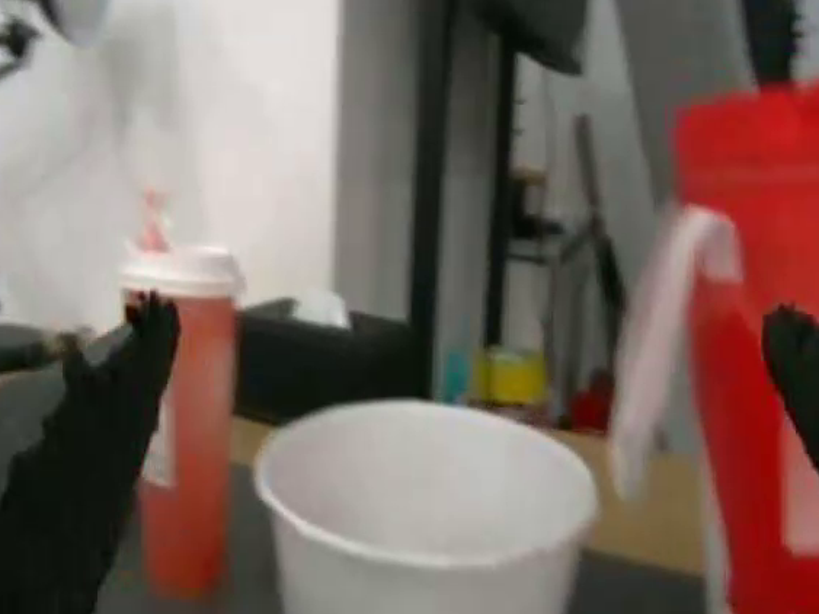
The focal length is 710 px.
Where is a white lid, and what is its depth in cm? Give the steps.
Location: (186, 269)
Endpoints: (122, 270), (240, 272)
Span in pixels = sqrt((240 - 122)^2 + (272 - 270)^2) = 118 px
Real span ≈ 7.9 cm
Depth = focal length * real span / span in pixels = 710 * 7.9 / 118 = 47.5 cm
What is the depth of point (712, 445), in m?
0.350
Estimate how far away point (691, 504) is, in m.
0.748
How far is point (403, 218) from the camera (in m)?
1.198
